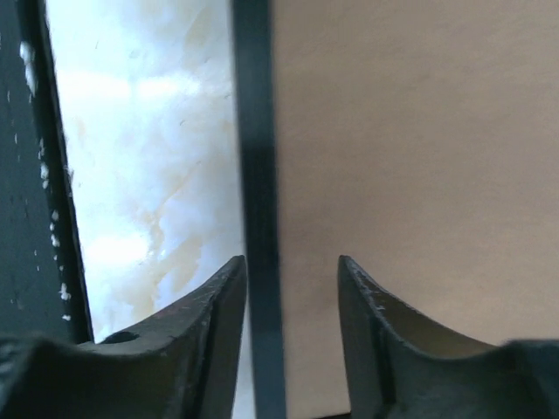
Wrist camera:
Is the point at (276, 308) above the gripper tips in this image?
no
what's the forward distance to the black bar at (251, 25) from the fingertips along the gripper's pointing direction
about 8.3 cm
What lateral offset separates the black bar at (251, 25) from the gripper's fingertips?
1.7 cm left
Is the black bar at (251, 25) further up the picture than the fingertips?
yes
